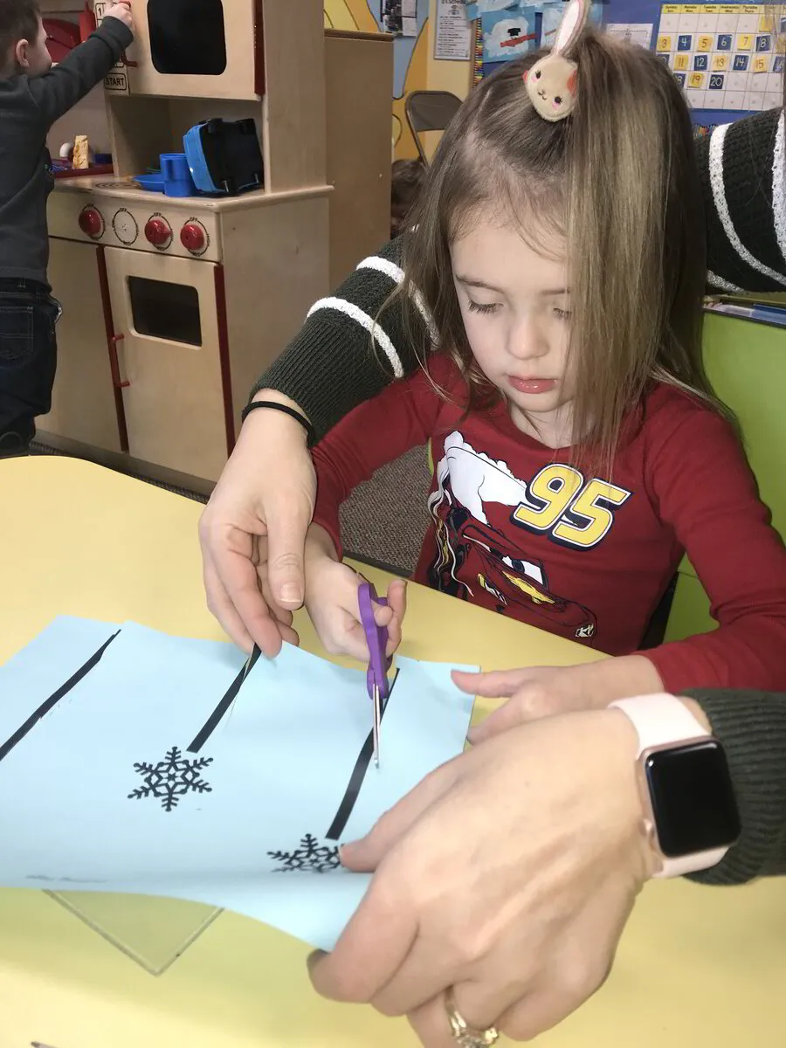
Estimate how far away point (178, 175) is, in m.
1.653
